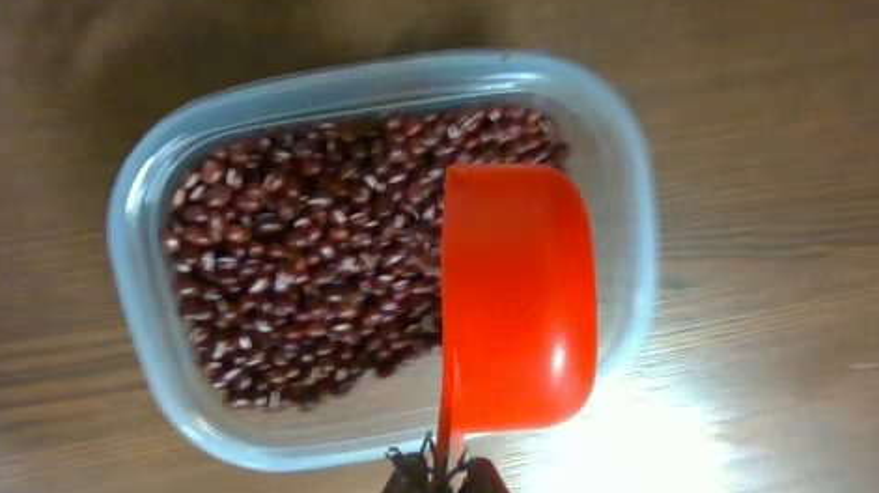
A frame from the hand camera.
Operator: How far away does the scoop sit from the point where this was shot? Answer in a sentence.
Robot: That's 11.8cm.
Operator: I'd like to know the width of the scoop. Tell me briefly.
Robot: Just about 3.0cm.
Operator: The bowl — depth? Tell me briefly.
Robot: 20.3cm.
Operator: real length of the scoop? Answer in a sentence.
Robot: My estimate is 5.5cm.
